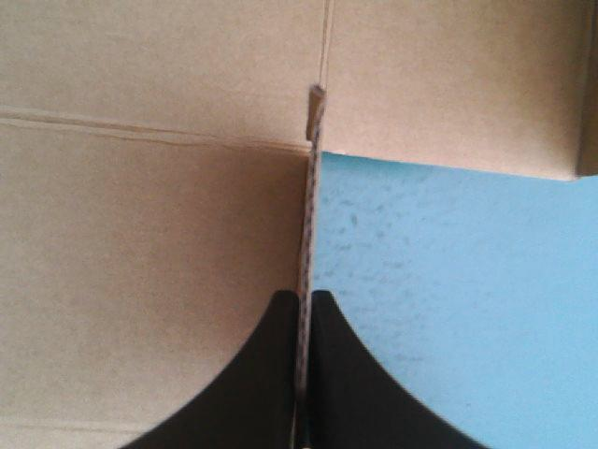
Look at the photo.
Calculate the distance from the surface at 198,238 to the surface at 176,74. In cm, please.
That's roughly 7.2 centimetres.
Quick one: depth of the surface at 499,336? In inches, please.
I'd say 9.9 inches.
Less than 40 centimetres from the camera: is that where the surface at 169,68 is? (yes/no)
Yes.
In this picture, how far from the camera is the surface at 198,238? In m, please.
Around 0.206 metres.
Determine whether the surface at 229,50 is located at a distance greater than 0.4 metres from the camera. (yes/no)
No.
